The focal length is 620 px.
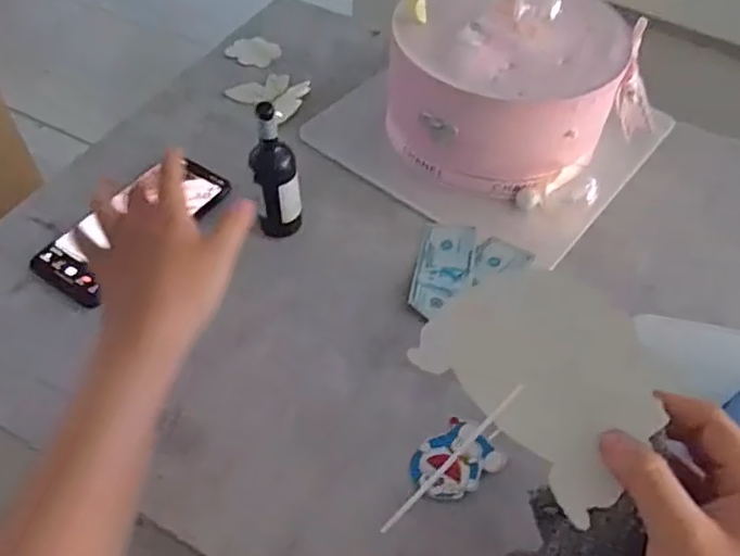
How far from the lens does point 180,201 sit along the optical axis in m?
0.37

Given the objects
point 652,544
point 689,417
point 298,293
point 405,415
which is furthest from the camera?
point 298,293

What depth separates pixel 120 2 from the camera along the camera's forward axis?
2.07 metres

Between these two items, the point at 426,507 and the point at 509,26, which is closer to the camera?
the point at 426,507

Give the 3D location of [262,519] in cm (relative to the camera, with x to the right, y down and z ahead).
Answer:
(-6.5, 14.6, 37.6)

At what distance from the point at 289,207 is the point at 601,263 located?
0.25 metres

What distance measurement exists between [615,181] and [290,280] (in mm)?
308

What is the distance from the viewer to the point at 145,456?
314 mm

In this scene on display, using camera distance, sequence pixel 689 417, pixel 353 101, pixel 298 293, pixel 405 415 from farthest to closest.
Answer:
pixel 353 101 > pixel 298 293 > pixel 405 415 > pixel 689 417

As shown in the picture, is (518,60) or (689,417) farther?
(518,60)

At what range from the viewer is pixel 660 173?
556mm

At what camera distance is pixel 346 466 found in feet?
1.32

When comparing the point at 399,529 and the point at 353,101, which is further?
the point at 353,101

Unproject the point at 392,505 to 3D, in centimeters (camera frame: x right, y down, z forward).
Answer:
(1.4, 14.1, 38.5)

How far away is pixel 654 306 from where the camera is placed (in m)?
0.46

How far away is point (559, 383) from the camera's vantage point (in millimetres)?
299

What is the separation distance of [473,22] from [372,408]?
0.33m

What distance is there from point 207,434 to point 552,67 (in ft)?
1.23

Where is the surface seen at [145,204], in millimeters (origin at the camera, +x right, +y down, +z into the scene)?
(-134, -44, 371)

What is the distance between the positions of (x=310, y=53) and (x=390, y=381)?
421 millimetres

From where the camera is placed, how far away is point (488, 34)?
0.51 metres

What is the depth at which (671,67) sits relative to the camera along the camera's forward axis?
87.2 cm

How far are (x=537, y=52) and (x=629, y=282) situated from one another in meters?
0.20
